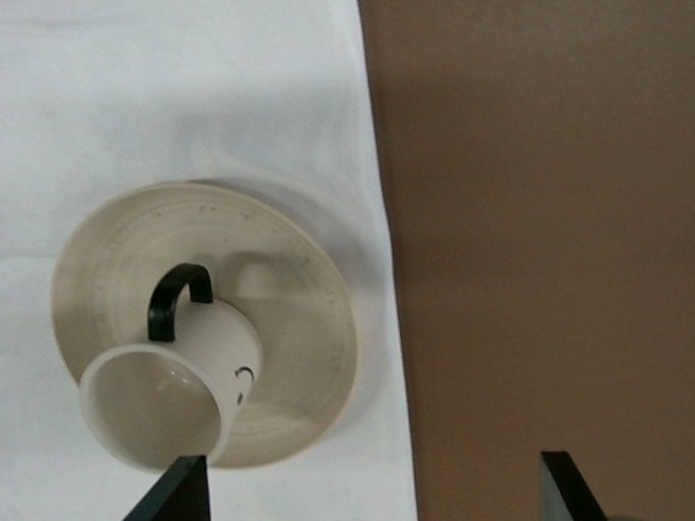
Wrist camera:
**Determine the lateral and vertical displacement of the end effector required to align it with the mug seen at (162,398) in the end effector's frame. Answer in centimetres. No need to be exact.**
left by 18 / down by 8

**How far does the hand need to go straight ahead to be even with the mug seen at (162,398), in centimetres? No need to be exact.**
26

